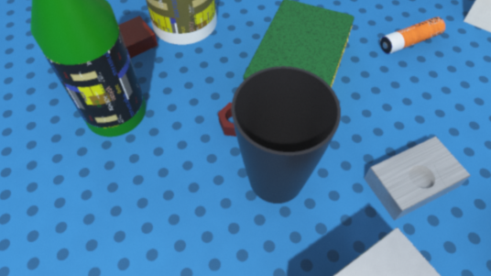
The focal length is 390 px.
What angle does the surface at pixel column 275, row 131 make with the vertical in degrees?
7

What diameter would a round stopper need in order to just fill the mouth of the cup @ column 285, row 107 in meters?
0.06

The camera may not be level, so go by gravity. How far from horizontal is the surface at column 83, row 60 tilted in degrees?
89

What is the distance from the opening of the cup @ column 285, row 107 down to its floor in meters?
0.09

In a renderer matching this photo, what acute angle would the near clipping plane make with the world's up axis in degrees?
59

